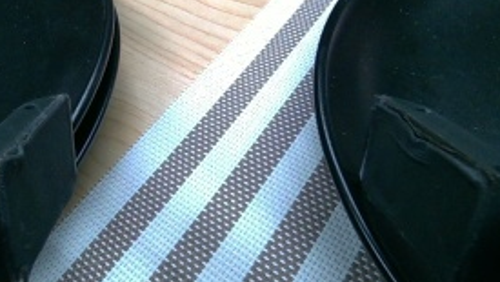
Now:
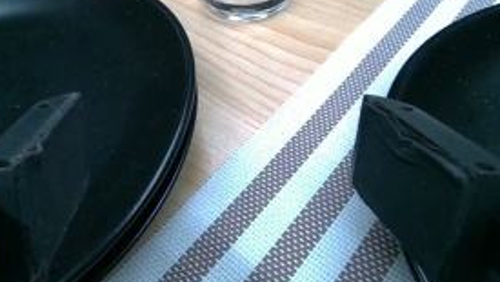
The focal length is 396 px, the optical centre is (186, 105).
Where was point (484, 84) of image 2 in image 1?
[427, 13]
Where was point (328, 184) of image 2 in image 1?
[268, 131]
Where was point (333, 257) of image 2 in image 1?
[273, 206]
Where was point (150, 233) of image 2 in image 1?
[76, 200]
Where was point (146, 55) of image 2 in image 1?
[67, 8]
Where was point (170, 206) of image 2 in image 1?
[98, 169]
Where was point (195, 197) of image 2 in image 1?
[126, 157]
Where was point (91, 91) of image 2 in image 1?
[10, 52]
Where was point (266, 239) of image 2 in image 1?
[201, 194]
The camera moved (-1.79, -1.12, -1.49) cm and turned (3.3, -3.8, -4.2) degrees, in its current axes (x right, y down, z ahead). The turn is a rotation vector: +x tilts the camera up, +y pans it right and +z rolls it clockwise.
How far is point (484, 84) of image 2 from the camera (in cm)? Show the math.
Match in image 1: (427, 13)
Lens distortion: small
Without the rotation = (427, 13) rotated by (-3.3, 3.8, 4.2) degrees = (467, 53)
Shift in y = 53 − 84 = -31 px
Pixels from centre = 53 − 105 = -52 px
Depth = (focal length × move down − pixels from centre × move ahead) ÷ shift = (396 × (-1.12) − (-52) × (-1.49)) ÷ (-31) = (-443.52 − 77.48) ÷ (-31) = -521 ÷ (-31) = 16.8 cm
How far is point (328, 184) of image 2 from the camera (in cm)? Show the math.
Match in image 1: (268, 131)
Lens distortion: small
Without the rotation = (268, 131) rotated by (-3.3, 3.8, 4.2) degrees = (293, 162)
Shift in x = 293 − 328 = -35 px
Pixels from centre = 293 − 186 = 107 px
Depth = (focal length × move right − pixels from centre × move ahead) ÷ shift = (396 × (-1.79) − 107 × (-1.49)) ÷ (-35) = (-708.84 − (-159.43)) ÷ (-35) = -549.41 ÷ (-35) = 15.7 cm
